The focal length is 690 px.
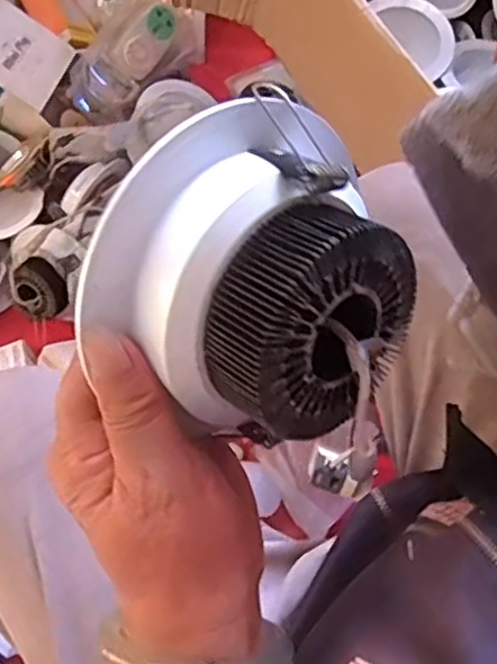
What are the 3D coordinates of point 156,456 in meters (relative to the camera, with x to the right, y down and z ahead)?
(-0.030, 0.040, 0.233)

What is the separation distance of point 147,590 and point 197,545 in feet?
0.073

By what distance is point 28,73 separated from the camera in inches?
34.98

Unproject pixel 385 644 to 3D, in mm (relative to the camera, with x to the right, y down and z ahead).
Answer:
(49, 111, 254)

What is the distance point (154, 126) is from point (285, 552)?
24.24 inches

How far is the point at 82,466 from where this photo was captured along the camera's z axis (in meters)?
0.242

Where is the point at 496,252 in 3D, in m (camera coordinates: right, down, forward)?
(0.099, -0.032, 0.271)

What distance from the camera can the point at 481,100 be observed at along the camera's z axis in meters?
0.223

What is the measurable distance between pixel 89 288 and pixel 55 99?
773 mm

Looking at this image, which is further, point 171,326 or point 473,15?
point 473,15

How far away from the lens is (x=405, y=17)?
857 millimetres

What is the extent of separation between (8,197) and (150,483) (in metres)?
0.790

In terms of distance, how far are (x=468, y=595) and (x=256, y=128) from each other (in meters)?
0.173

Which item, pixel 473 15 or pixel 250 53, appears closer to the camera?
pixel 473 15

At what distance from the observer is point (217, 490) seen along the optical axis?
0.806 ft

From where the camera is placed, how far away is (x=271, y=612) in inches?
15.66

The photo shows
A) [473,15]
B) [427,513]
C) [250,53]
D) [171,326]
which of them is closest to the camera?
[171,326]

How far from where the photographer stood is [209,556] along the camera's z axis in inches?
9.67

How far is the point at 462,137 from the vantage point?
23.1 cm

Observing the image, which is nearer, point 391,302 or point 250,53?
point 391,302

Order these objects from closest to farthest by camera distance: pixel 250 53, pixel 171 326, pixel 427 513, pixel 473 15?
pixel 171 326, pixel 427 513, pixel 473 15, pixel 250 53

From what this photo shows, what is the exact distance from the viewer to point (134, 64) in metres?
0.924

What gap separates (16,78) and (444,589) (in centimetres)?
83.6
